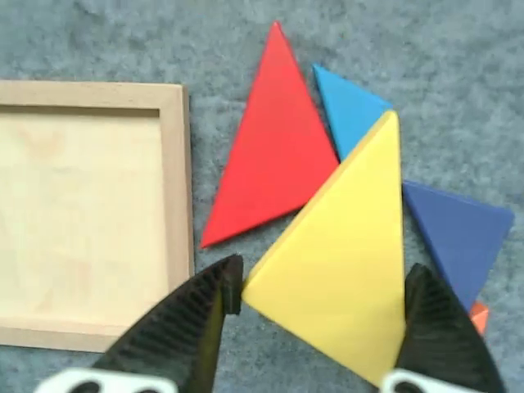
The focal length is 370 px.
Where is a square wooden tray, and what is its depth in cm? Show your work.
Location: (97, 223)
Edge pixels: (96, 83), (96, 351)
Size in pixels = 351 - 83 = 268 px
Real size ≈ 12.1 cm
Depth = focal length * real size / size in pixels = 370 * 12.1 / 268 = 16.7 cm
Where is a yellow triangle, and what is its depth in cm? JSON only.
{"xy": [328, 282], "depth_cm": 11.5}
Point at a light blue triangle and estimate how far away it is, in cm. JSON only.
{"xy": [354, 110], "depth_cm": 14.1}
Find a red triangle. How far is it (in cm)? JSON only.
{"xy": [282, 157], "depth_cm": 14.8}
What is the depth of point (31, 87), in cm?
14.9
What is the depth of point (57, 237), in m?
0.170
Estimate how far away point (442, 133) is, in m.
0.148
